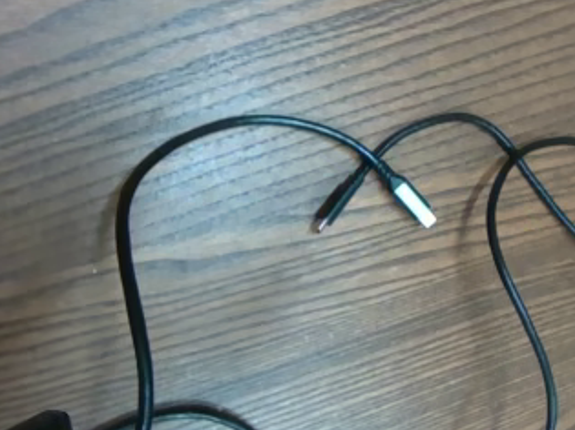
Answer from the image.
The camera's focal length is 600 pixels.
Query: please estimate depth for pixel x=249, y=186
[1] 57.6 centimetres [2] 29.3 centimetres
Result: 2
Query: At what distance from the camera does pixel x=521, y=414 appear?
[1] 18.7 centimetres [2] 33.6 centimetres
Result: 2
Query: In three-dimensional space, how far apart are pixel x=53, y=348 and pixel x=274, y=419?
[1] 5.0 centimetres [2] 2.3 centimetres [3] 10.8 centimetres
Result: 3
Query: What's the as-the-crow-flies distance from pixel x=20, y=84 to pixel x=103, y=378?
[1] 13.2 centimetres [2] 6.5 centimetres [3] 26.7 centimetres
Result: 1
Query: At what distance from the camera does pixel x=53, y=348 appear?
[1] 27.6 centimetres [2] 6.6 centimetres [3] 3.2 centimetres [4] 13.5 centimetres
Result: 1
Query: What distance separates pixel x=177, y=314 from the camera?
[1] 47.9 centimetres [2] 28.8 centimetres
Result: 2
